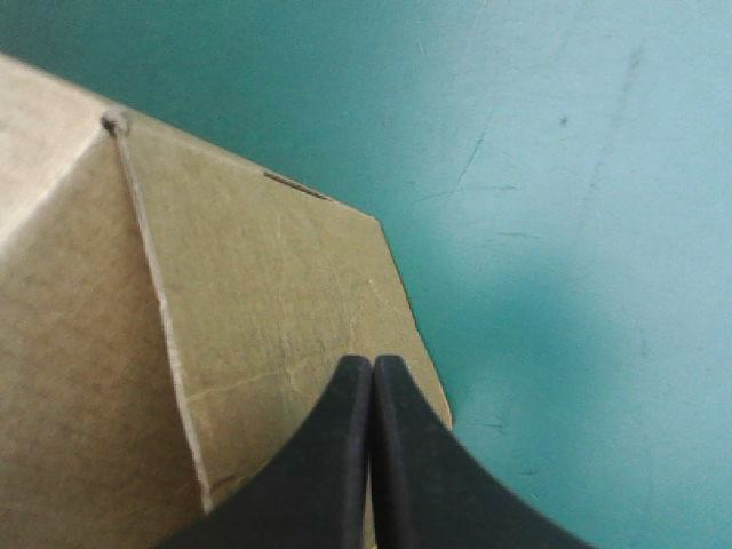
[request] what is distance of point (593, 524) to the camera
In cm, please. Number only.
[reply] 24
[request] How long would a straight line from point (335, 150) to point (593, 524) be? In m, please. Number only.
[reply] 0.20
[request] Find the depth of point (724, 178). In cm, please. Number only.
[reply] 23
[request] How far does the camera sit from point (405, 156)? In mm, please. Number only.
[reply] 273
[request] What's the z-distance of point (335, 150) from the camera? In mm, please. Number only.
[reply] 283
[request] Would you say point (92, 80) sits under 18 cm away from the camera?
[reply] No.
